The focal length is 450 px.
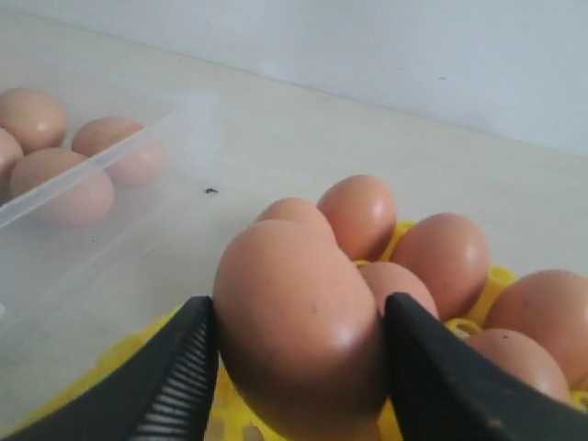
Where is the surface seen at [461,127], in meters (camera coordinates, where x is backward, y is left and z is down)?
(-0.446, -0.166, -0.074)

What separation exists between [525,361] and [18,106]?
0.989 ft

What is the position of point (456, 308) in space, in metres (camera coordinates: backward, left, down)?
(-0.194, -0.070, 0.045)

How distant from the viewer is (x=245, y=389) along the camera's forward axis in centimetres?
10.6

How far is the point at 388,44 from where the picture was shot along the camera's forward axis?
426mm

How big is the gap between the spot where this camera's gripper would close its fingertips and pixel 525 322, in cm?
10.8

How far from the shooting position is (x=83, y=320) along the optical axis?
0.732ft

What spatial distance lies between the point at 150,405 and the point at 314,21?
423mm

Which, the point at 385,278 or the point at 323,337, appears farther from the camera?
the point at 385,278

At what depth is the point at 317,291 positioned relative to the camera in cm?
10.3

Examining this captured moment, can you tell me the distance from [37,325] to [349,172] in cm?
23.4

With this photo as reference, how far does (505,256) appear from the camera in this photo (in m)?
0.300

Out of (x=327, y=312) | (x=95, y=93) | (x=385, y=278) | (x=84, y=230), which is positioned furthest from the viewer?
(x=95, y=93)

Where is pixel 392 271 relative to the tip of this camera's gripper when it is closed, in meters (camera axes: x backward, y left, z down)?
(-0.054, -0.037, -0.007)

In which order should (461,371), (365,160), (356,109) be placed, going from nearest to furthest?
1. (461,371)
2. (365,160)
3. (356,109)

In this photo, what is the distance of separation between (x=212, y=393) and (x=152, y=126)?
0.162 meters

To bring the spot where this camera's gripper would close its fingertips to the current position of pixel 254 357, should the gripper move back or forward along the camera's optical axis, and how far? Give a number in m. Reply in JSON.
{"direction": "back", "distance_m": 0.019}

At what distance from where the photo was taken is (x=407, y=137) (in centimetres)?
41.7

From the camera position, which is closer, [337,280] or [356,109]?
[337,280]

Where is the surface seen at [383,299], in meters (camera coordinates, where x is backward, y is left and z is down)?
(-0.162, -0.032, 0.034)

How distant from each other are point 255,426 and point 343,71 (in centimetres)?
36.9

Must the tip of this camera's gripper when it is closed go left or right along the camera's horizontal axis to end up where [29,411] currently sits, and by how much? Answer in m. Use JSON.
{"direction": "left", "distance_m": 0.109}

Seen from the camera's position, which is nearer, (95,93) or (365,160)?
(95,93)

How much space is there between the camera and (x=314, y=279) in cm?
10.5

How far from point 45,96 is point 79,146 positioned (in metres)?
0.065

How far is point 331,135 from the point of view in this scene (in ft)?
1.320

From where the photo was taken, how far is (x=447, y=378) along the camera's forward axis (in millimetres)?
78
